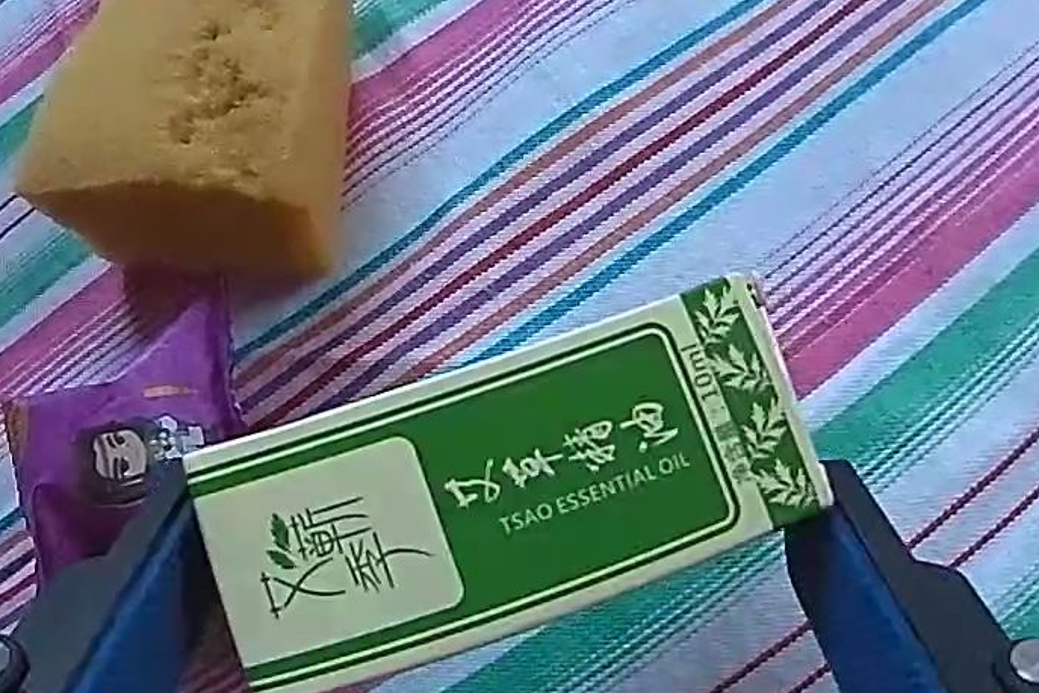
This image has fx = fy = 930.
To reach where the yellow sponge sits, must the green essential oil box at column 513, row 495 move closer to the camera or farther from the camera?
Answer: Farther.
Horizontally in the photo, is the path from the yellow sponge to the green essential oil box at column 513, row 495 to the right or to the left?
Answer: Right.
Toward which side of the frame must the purple snack packet be moved to get to the green essential oil box at column 513, row 495? Say left or right.
Answer: Right.
Does the green essential oil box at column 513, row 495 come in narrower than 6 cm? Reply YES or NO.
Answer: YES.
Which way does the green essential oil box at column 513, row 495 need to move relative to the camera to reach the purple snack packet, farther or closer?
Answer: Farther.
For reaching the yellow sponge, does the purple snack packet go up or down in the picture?
Answer: Up.
